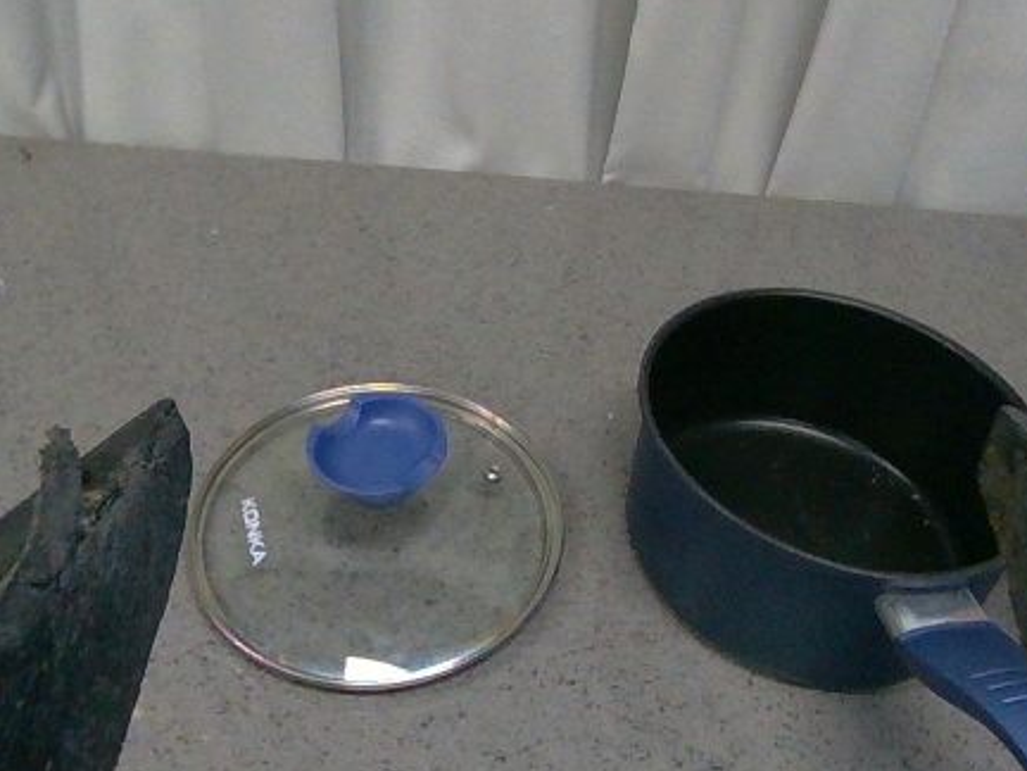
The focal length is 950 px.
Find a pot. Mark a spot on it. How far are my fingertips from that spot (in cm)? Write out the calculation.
Where the fingertips would meet: pixel (587, 435), depth ≈ 10.2 cm
Pot: pixel (811, 598), depth ≈ 34.9 cm
Ahead = object depth − fingertip depth = 34.9 − 10.2 = 24.7 cm
Right of the fingertips ≈ 10.8 cm
Down from the fingertips ≈ 10.5 cm
Total distance = √(ahead² + right² + down²) = √(24.7² + 10.8² + 10.5²) = 28.9 cm
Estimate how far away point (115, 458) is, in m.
0.085
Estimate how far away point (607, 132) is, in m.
0.710
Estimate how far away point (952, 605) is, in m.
0.334
